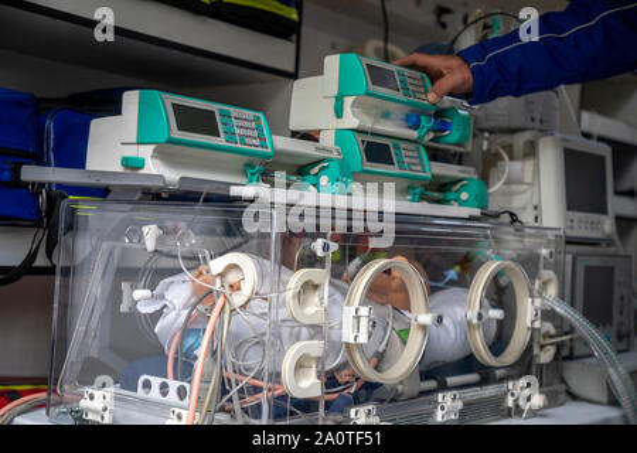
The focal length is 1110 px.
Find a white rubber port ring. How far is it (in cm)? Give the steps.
Location: (414, 329)
Endpoints: (388, 382), (392, 259)
Span in the image = √((392 - 388)² + (382 - 259)²) = 123 px
Actual span ≈ 18.1 cm
Distance from the camera = focal length × actual span / span in the image = 1110 × 18.1 / 123 = 163.3 cm
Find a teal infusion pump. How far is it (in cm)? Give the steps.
Location: (179, 139)
Endpoints: (89, 136), (271, 140)
Span in the image = √((271 - 89)² + (140 - 136)²) = 182 px
Actual span ≈ 26.1 cm
Distance from the camera = focal length × actual span / span in the image = 1110 × 26.1 / 182 = 159.2 cm
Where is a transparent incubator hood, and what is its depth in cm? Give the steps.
Location: (282, 316)
Endpoints: (57, 320), (558, 290)
Span in the image = √((558 - 57)² + (320 - 290)²) = 502 px
Actual span ≈ 71.4 cm
Distance from the camera = focal length × actual span / span in the image = 1110 × 71.4 / 502 = 157.9 cm
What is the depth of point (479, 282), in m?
1.764
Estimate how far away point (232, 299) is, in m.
1.475
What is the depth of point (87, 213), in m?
1.657
